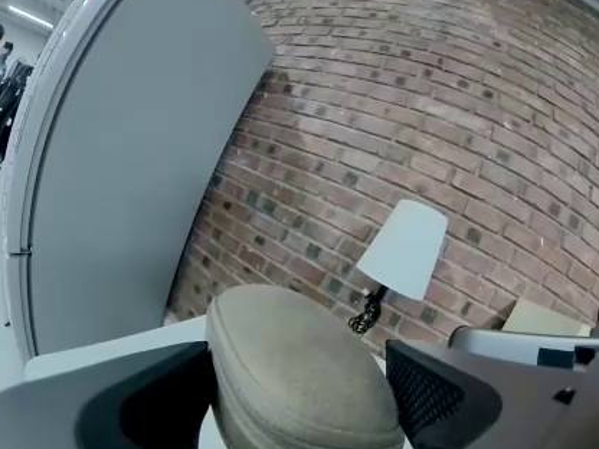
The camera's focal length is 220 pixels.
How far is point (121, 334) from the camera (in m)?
0.621
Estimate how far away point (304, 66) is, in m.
0.679
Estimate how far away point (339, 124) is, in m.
0.625
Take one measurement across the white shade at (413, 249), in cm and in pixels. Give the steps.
Real span ≈ 12.5 cm
Edge pixels: (379, 232), (435, 260)
Apparent span = √((435 - 379)² + (260 - 232)²) = 63 px
